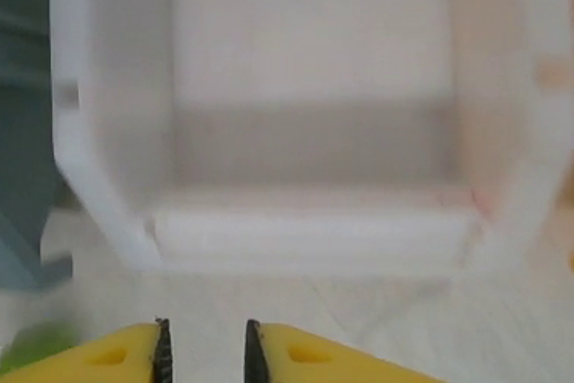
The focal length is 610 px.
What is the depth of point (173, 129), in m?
0.226
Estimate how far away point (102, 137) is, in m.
0.160
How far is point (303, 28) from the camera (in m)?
0.214
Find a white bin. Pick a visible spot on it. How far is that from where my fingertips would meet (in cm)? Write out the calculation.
Where the fingertips would meet: pixel (207, 354), depth: about 9.3 cm
White bin: pixel (297, 217), depth: about 17.6 cm
Forward = object depth - fingertip depth = 17.6 - 9.3 = 8.3 cm
Right of the fingertips: about 2.8 cm
Down from the fingertips: about -0.9 cm
Straight-line distance = sqrt(forward^2 + right^2 + down^2) = sqrt(8.3^2 + 2.8^2 + (-0.9)^2) = 8.8 cm
